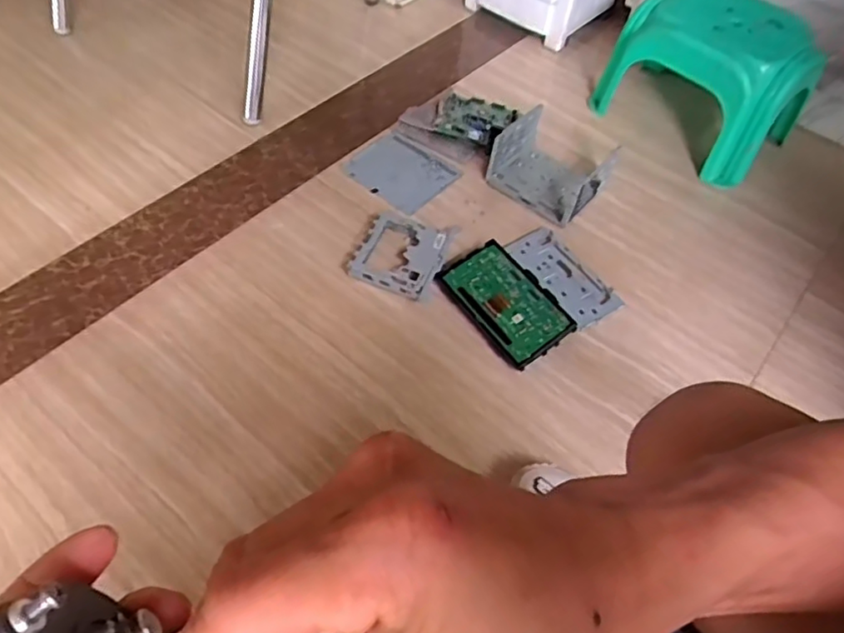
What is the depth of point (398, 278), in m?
0.98
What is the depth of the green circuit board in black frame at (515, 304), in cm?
94.5
